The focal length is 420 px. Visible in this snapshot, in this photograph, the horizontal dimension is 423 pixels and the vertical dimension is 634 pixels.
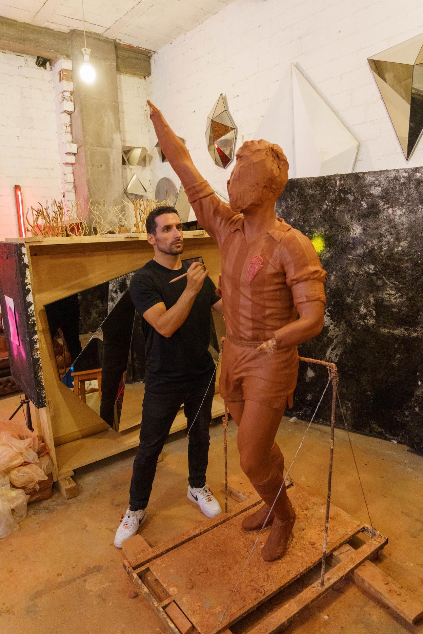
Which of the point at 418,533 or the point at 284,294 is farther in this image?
the point at 418,533

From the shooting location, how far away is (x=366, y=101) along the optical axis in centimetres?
320

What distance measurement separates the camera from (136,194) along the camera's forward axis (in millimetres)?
5496

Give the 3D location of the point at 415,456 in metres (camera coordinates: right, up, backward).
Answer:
(1.51, -1.03, -3.13)

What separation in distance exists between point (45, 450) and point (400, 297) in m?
2.74

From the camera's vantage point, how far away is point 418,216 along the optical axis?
9.67 ft

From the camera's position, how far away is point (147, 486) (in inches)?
93.5

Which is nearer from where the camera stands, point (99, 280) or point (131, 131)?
point (99, 280)

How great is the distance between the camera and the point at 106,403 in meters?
2.98

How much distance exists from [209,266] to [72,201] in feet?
7.62

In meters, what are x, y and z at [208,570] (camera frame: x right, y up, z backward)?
(-0.01, -1.17, -1.95)

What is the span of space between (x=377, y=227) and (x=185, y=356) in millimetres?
1834

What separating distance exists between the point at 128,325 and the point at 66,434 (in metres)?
1.01

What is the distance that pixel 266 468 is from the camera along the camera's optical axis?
1784 mm

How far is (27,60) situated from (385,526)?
18.5 ft

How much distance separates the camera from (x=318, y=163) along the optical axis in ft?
11.5

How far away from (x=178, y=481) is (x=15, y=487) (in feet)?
3.39

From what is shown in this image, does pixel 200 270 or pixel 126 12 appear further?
pixel 126 12

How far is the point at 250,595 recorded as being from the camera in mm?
1802

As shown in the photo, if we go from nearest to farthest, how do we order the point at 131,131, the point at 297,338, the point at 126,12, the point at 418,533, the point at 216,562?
the point at 297,338 < the point at 216,562 < the point at 418,533 < the point at 126,12 < the point at 131,131

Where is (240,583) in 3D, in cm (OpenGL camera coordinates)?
(13, -118, -187)

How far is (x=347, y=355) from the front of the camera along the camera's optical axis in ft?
11.3

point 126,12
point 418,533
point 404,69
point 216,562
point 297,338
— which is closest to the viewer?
point 297,338
